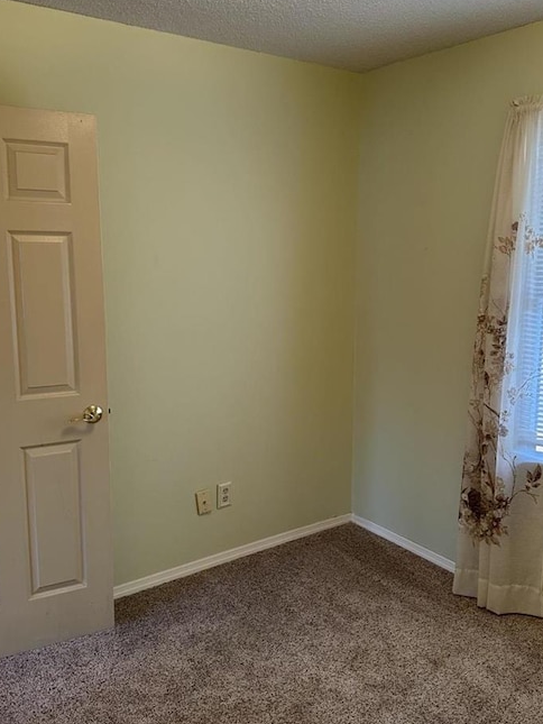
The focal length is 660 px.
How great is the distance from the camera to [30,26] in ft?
8.41

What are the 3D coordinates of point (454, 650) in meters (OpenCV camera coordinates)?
(0.74, 1.16, 2.61)

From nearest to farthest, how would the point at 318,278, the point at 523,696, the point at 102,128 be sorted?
1. the point at 523,696
2. the point at 102,128
3. the point at 318,278

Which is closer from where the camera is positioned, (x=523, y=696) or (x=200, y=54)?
(x=523, y=696)

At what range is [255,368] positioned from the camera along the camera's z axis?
337 cm

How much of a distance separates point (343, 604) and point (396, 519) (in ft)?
2.46

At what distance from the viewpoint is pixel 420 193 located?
324 cm

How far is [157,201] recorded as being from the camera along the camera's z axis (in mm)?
2950

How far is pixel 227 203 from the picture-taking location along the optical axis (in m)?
3.16

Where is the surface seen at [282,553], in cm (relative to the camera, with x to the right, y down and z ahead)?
(6, 101, 347)

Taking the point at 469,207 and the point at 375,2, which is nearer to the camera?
the point at 375,2

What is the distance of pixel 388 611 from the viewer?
9.52 ft

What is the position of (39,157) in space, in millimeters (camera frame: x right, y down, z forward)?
(-851, -751, 2441)

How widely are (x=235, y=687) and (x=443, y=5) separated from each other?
8.74ft

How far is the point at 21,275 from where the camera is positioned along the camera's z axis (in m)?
2.46

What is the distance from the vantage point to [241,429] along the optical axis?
3371 mm

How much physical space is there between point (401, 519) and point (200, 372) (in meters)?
1.37

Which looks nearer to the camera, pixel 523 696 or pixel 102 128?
pixel 523 696

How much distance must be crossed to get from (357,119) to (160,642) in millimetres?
2760

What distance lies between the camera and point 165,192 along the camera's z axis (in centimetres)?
297

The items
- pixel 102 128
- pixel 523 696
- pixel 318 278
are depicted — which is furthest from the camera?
pixel 318 278

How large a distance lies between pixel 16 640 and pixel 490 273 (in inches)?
96.4

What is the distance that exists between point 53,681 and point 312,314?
208 centimetres
